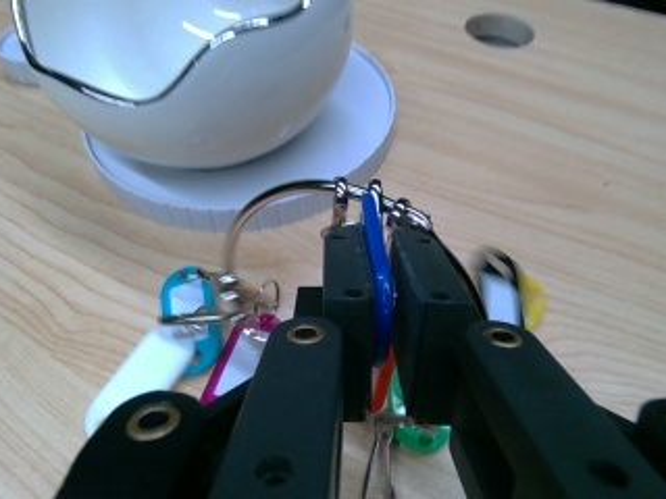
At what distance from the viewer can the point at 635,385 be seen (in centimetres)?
16.8

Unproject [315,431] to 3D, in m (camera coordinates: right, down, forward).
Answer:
(-0.002, 0.022, 0.054)

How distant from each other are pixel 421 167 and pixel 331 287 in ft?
0.56

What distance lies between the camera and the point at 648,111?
0.27 metres

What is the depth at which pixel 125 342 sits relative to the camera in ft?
0.59

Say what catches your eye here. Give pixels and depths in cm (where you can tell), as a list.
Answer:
- metal ring (259, 215)
- blue tag (377, 258): 9.8 cm

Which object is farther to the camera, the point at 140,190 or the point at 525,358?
the point at 140,190

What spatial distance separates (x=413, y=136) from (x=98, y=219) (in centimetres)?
16.8

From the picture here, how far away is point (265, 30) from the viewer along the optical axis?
0.486 ft

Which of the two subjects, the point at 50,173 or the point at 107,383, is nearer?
the point at 107,383

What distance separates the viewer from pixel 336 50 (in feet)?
0.59

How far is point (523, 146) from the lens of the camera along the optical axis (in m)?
0.25

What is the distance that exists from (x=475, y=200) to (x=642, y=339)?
9.3 centimetres

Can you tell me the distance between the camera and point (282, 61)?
0.16 meters

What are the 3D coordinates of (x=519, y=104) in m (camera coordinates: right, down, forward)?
(0.113, -0.088, 0.272)

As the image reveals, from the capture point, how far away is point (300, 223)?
0.21m

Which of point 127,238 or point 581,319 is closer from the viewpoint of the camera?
point 581,319

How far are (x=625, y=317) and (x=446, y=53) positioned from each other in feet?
0.68
